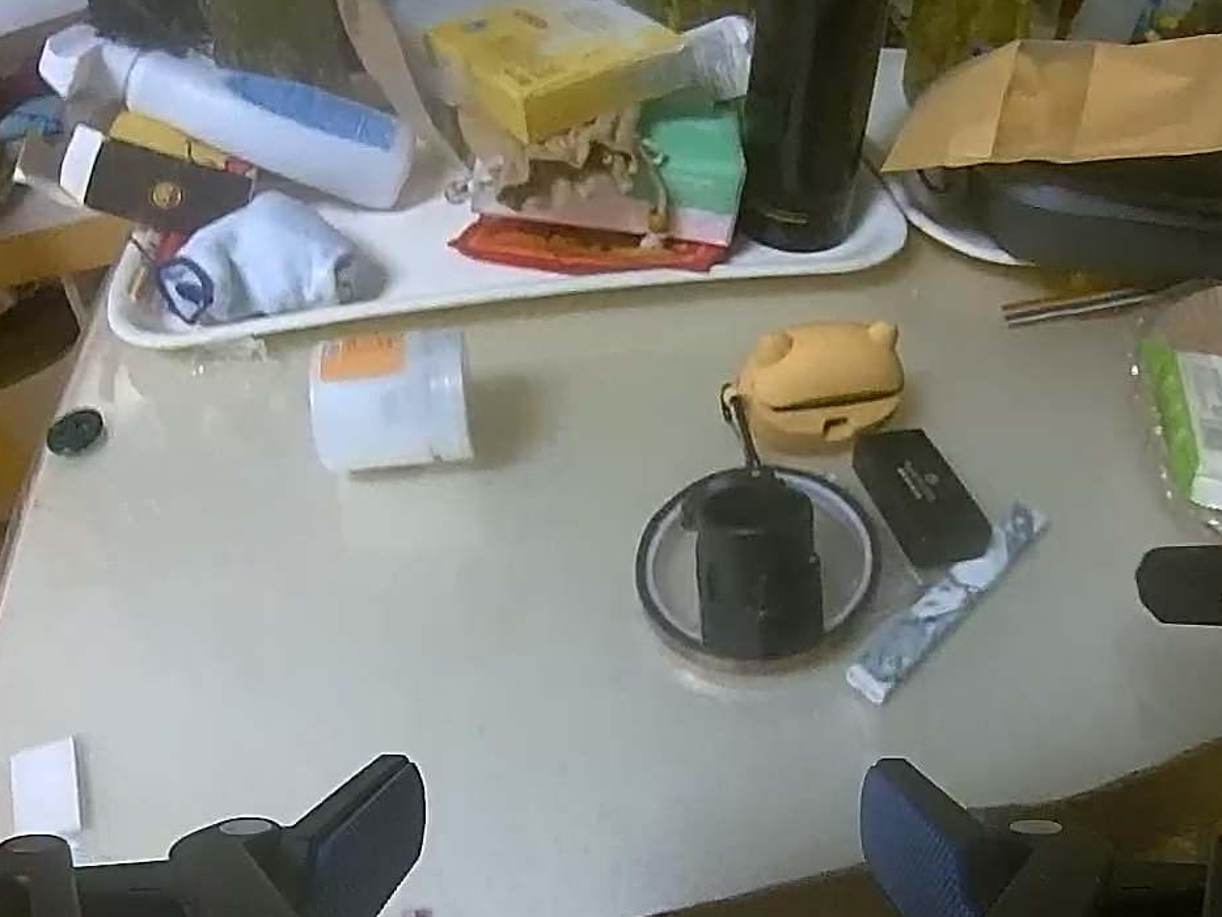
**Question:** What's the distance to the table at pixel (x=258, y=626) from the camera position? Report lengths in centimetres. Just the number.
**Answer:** 34

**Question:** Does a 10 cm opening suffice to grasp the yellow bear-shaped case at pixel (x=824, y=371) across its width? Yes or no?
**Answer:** yes

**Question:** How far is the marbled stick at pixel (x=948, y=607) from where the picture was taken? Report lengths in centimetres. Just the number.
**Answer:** 34

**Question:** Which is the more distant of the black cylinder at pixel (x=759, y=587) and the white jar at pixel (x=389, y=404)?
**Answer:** white jar

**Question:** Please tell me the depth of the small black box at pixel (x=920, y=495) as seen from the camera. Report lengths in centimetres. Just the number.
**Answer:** 36

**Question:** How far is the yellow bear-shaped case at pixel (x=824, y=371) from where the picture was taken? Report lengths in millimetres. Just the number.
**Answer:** 371

